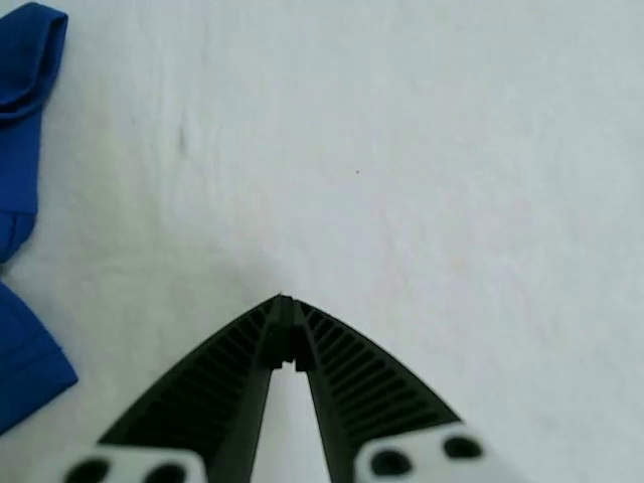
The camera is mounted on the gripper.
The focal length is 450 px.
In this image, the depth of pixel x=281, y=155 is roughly 15.2 cm.
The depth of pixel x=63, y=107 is 16.1 cm.
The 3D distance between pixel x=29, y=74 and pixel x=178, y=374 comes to 11.9 cm.
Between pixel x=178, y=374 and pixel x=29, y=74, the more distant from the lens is pixel x=29, y=74.
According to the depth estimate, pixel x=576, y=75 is 14.5 cm from the camera.
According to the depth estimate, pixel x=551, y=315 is 13.9 cm from the camera.
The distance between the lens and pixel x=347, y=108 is 15.1 cm.
